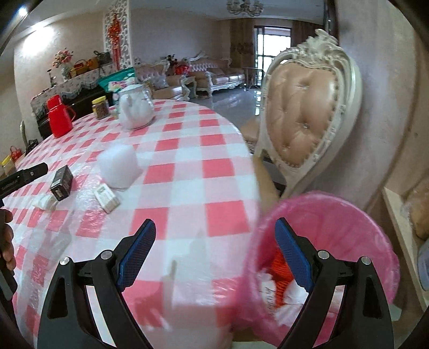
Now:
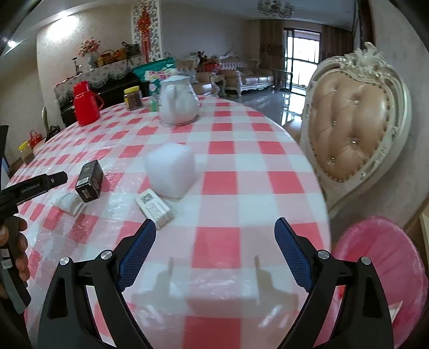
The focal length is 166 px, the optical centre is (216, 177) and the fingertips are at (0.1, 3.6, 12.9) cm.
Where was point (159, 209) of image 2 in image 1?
[108, 197]
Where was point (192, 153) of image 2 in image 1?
[133, 150]
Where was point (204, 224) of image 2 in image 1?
[142, 206]
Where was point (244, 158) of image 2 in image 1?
[185, 151]
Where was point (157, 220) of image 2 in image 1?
[106, 205]
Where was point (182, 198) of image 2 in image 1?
[128, 188]
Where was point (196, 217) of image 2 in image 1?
[137, 202]
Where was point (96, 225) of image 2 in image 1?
[66, 217]
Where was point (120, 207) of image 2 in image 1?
[84, 201]
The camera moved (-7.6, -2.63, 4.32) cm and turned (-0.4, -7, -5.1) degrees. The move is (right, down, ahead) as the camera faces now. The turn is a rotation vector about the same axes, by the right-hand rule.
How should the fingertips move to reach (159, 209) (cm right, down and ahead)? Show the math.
In image 1: (108, 197)
Lens distortion: too large to triangulate
Depth by eye ≈ 21.1 cm
Right of the camera ≈ -7.6 cm
Down from the camera ≈ 4.4 cm
Offset = (right, down, depth) − fingertips = (-7.6, 4.4, 21.1) − (0.1, 3.6, 12.9) = (-7.7, 0.8, 8.2) cm
Between the fingers? no
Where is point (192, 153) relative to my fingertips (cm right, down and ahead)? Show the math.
In image 1: (133, 150)
Lens distortion: too large to triangulate
Depth by eye ≈ 24.2 cm
Right of the camera = (x − centre x) × depth ÷ focal length = (192 − 216) × 24.2 ÷ 166 = -3.5 cm
Down from the camera = (y − centre y) × depth ÷ focal length = (153 − 177) × 24.2 ÷ 166 = -3.5 cm
Offset = (right, down, depth) − fingertips = (-3.5, -3.5, 24.2) − (0.1, 3.6, 12.9) = (-3.6, -7.1, 11.3) cm
Between the fingers? no
